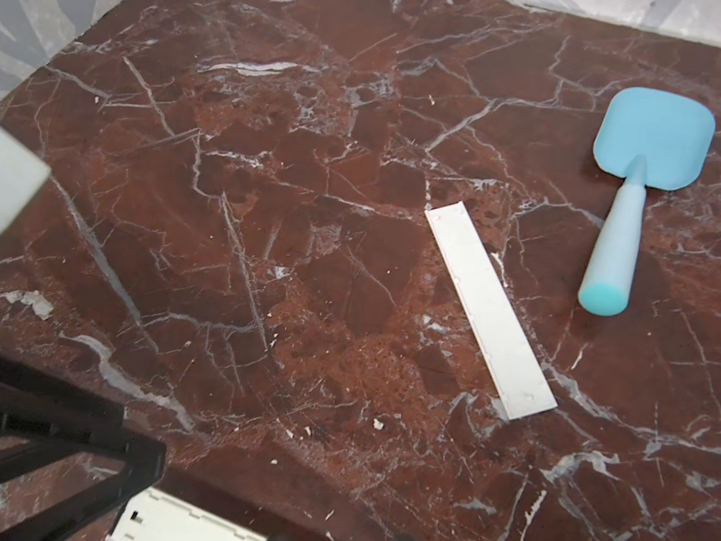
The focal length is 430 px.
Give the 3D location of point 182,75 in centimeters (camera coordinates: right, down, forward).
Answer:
(-17.9, -18.0, 43.7)

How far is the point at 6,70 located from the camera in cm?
50.2

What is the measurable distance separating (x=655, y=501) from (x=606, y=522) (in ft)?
0.095

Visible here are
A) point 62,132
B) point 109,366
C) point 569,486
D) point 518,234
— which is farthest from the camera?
point 62,132

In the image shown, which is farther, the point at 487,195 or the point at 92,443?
the point at 487,195

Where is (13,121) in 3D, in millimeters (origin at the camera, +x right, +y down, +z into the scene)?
(-342, -136, 417)

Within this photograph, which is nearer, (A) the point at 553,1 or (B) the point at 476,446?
(B) the point at 476,446

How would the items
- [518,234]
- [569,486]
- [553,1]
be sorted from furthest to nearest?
[553,1]
[518,234]
[569,486]

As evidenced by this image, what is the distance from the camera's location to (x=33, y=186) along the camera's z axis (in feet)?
0.465

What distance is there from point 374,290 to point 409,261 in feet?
0.108

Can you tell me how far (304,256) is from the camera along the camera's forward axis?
12.58 inches

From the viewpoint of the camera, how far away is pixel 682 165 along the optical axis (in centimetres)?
32.9

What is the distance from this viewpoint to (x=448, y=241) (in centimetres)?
31.7

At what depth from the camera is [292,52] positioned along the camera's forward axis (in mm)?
446

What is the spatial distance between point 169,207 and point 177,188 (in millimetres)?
20

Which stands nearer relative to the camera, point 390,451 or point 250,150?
point 390,451

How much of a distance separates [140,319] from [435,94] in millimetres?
303

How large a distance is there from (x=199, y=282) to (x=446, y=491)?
0.211 meters

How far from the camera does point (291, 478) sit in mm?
240

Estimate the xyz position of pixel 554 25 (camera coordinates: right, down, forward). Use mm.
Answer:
(181, -215, 441)

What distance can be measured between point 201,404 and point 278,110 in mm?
257

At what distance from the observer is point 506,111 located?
15.15 inches

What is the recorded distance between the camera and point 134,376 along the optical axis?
27.6cm
